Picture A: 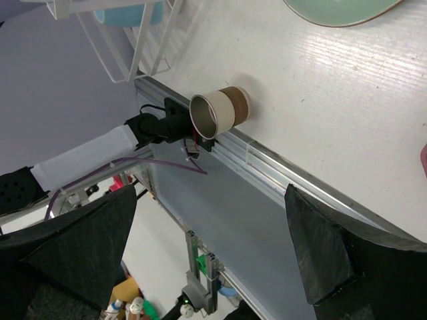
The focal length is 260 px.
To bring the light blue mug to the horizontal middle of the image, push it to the right.
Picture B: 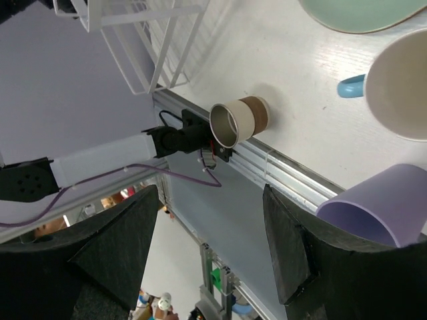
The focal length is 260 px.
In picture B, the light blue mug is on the right.
